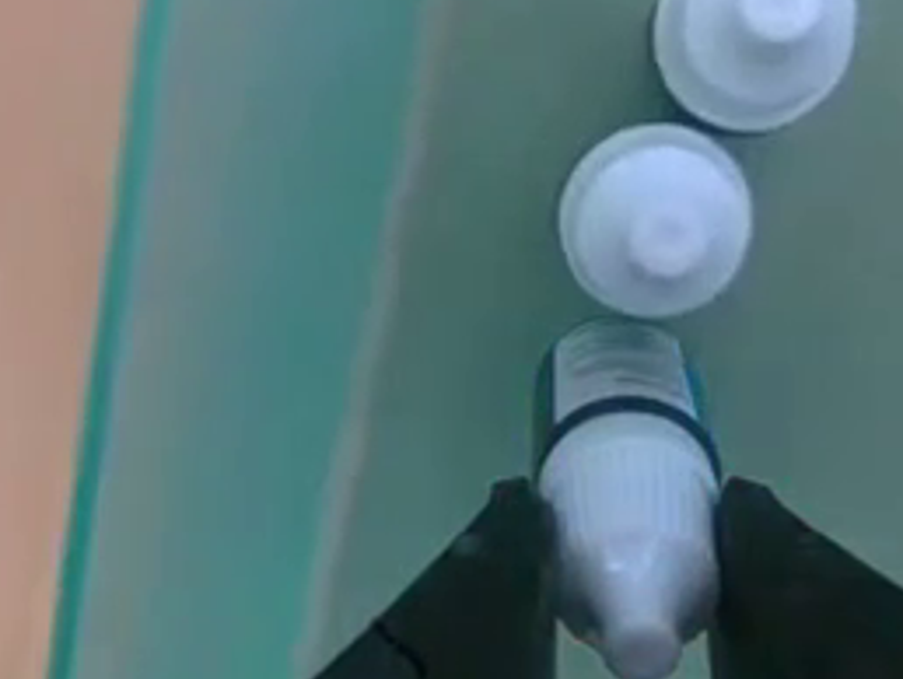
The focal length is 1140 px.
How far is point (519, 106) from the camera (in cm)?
13.4
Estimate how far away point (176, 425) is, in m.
0.146
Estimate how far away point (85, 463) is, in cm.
14.8
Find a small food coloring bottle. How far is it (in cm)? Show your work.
Position in the image: (624, 453)
Opposite edges: (547, 502), (715, 502)
Span in pixels = 715 - 547 = 168 px
True span ≈ 1.5 cm
Depth = focal length · true span / span in pixels = 1140 · 1.5 / 168 = 10.2 cm
